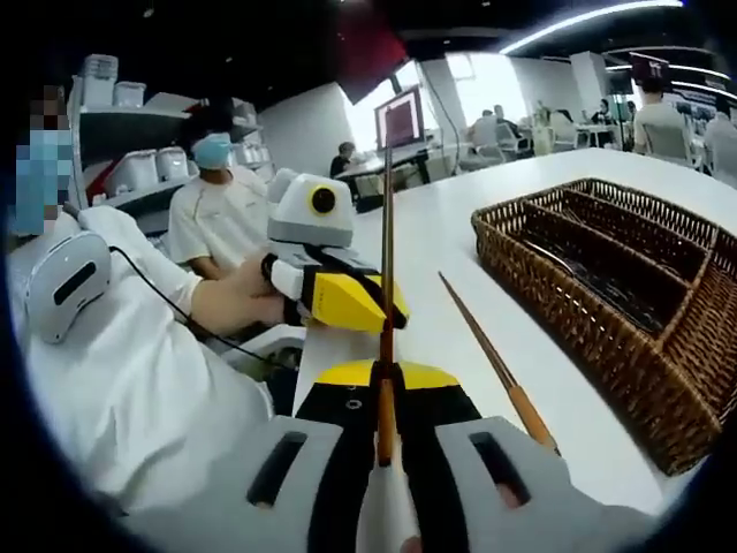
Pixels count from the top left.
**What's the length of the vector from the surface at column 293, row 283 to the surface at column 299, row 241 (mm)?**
Close to 63 mm.

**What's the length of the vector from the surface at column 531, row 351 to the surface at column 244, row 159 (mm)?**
Close to 2928 mm.

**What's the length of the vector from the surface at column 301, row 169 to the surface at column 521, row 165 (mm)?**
Close to 3211 mm.

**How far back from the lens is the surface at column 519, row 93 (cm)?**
285.2 cm from the camera.

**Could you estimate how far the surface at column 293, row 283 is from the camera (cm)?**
Approximately 15.3 cm.

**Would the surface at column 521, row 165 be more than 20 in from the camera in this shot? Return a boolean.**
True

